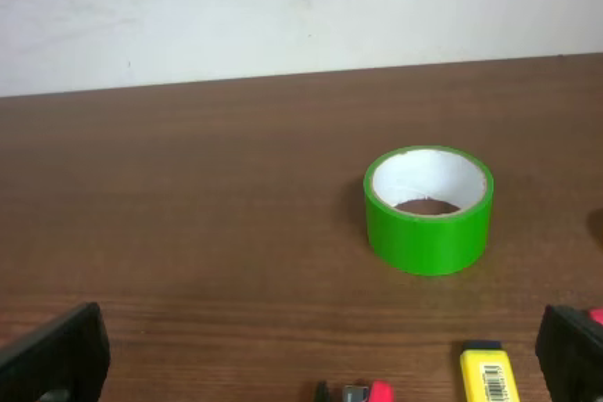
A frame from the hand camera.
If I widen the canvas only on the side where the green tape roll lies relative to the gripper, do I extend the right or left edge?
right
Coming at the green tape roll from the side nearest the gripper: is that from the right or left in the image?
left
